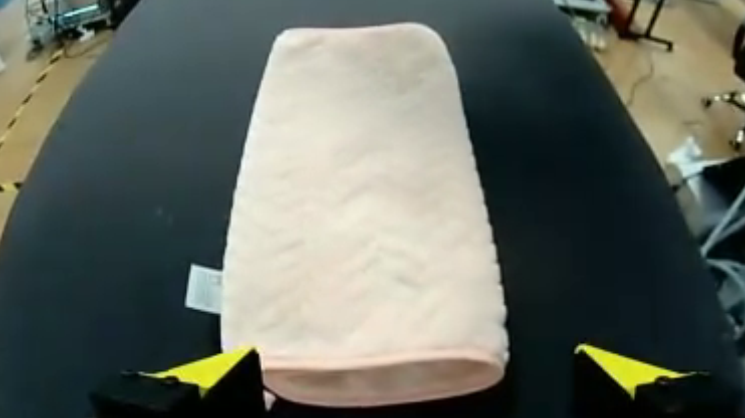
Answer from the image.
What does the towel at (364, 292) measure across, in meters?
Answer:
It's about 0.174 m across.
